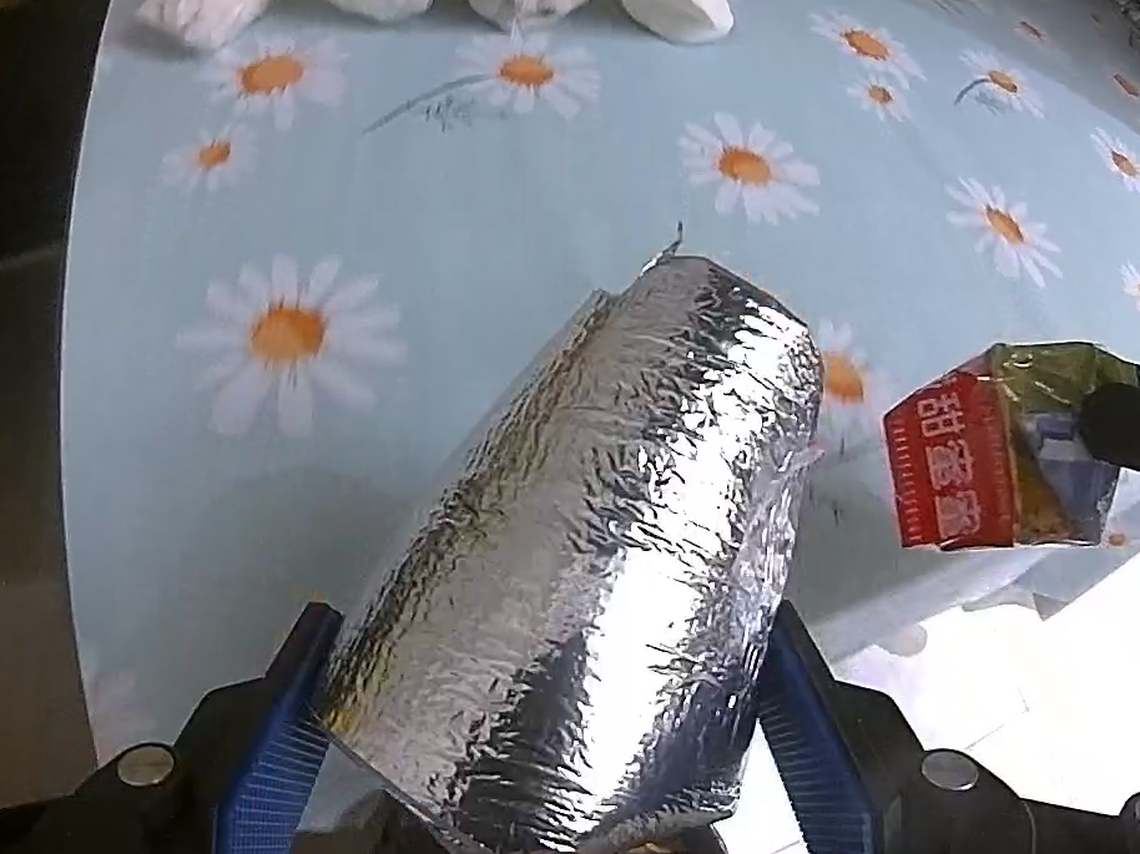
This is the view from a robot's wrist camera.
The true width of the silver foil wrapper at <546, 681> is 4.9 centimeters.
